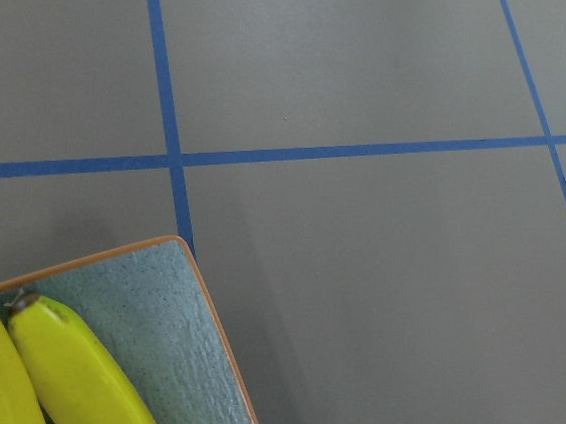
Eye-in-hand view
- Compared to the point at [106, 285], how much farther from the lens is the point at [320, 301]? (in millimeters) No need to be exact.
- Relative to the point at [106, 285], the point at [320, 301] is further back by 101 millimeters.
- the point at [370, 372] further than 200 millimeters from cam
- Yes
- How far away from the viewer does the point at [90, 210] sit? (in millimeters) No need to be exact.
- As far as I can tell, the point at [90, 210] is 319 millimeters from the camera.
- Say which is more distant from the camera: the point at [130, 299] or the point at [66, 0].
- Of the point at [130, 299] and the point at [66, 0], the one farther from the camera is the point at [66, 0].
